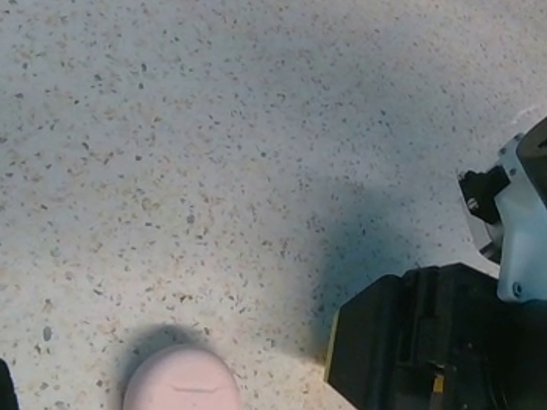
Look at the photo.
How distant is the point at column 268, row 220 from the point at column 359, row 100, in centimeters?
12.2
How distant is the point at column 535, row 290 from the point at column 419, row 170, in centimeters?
16.8
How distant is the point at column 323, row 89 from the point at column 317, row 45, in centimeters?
3.3
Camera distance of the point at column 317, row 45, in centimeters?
39.5
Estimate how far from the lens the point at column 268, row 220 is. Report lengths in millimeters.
328
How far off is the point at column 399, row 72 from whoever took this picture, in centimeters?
43.5
